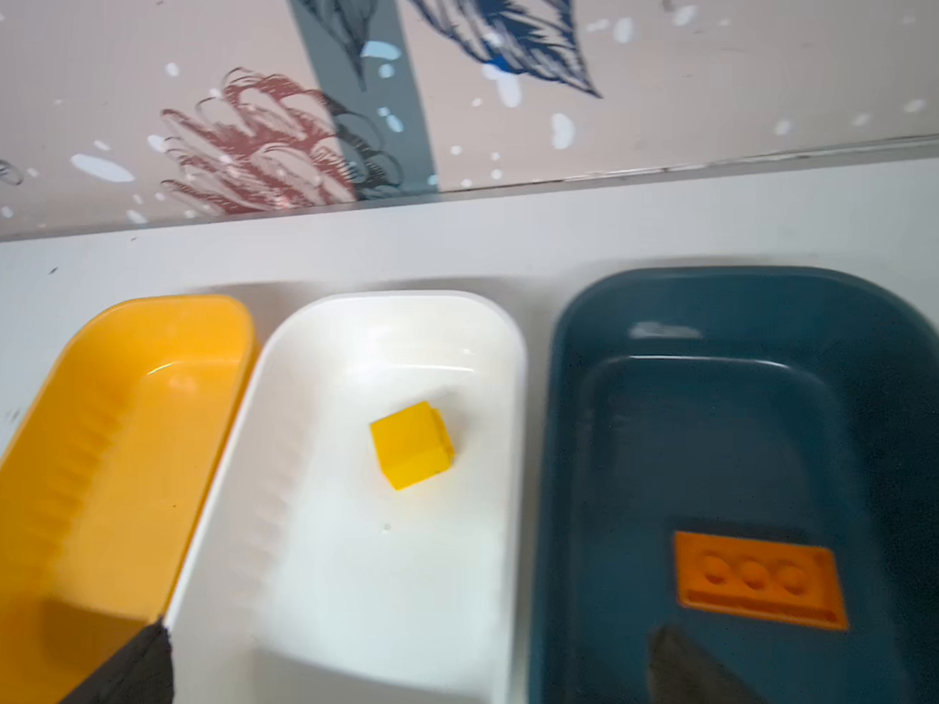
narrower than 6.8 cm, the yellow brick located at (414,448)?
Yep

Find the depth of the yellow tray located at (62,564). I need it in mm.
337

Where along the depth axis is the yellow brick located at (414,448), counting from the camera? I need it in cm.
28.0

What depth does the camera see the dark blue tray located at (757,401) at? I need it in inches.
10.7

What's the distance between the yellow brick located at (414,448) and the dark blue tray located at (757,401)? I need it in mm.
197

